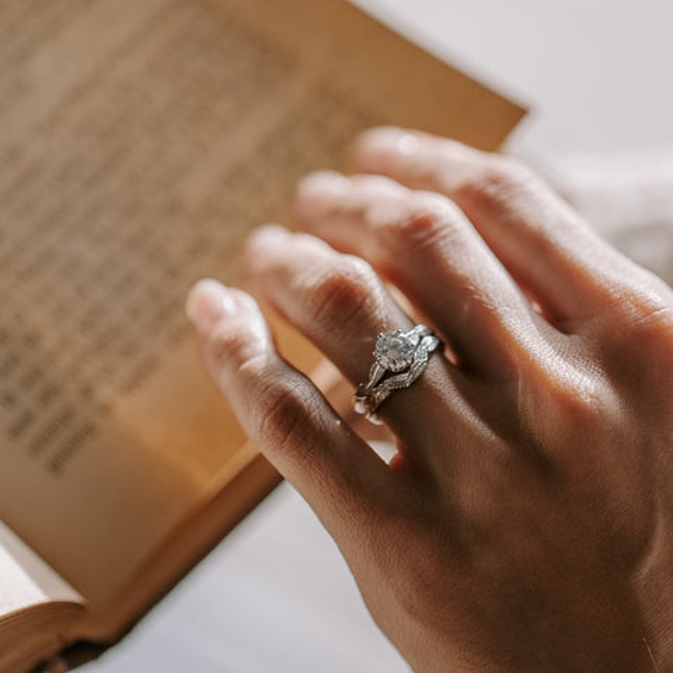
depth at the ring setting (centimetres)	21.6
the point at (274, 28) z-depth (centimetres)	26.5
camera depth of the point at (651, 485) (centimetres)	21.3
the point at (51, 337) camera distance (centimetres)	23.5
